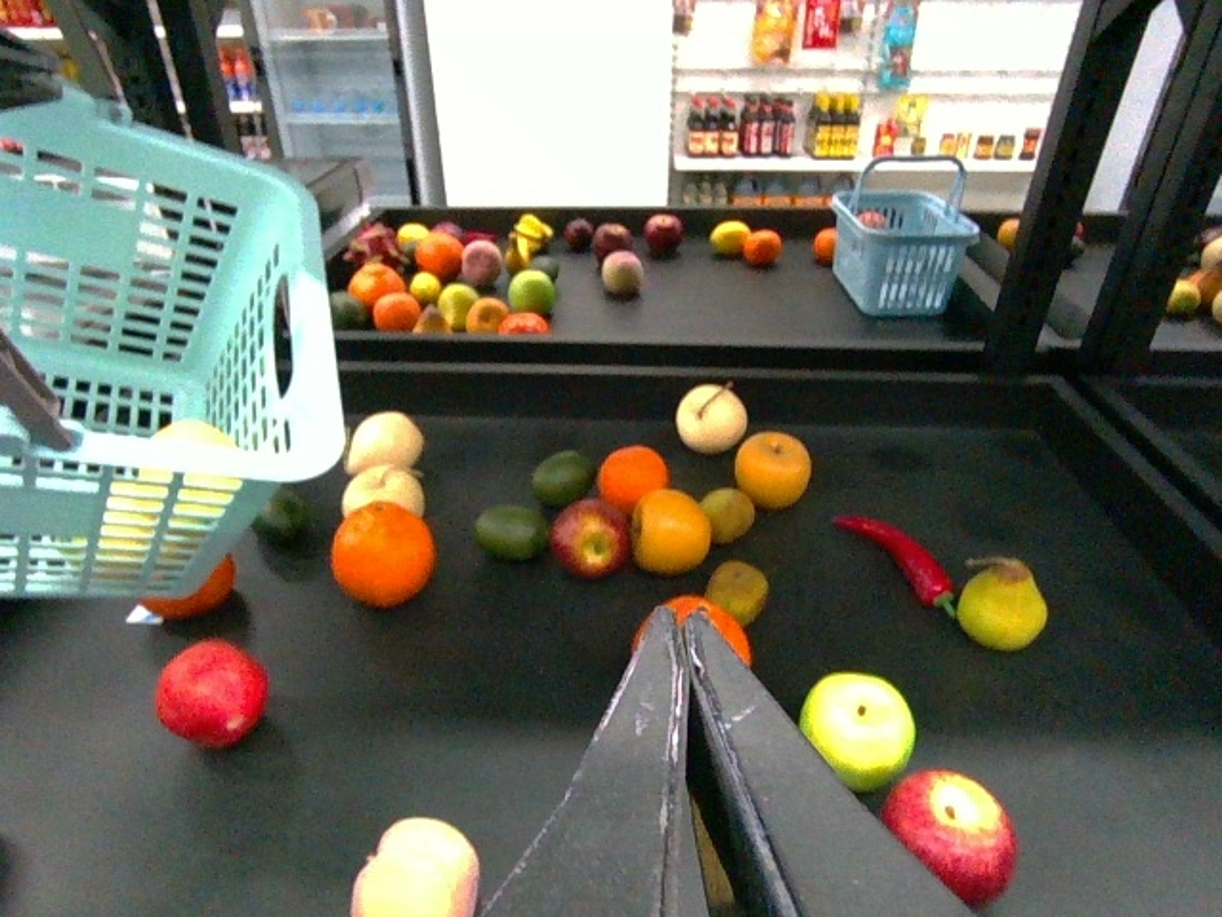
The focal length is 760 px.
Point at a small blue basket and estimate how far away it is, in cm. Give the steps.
Position in the image: (898, 268)
Edges: (839, 236), (976, 236)
Apparent size = 976 - 839 = 137 px
Real size ≈ 24.8 cm
Distance from the camera = focal length * real size / apparent size = 760 * 24.8 / 137 = 137.6 cm
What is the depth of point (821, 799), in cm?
6.6
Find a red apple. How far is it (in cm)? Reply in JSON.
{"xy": [944, 816], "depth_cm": 48.2}
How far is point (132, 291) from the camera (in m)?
0.56
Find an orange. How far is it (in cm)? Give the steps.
Position in the image: (384, 549)
Edges: (336, 532), (428, 578)
Apparent size = sqrt((428 - 336)^2 + (578 - 532)^2) = 103 px
Real size ≈ 9.6 cm
Distance from the camera = focal length * real size / apparent size = 760 * 9.6 / 103 = 70.8 cm
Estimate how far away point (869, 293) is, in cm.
141.1
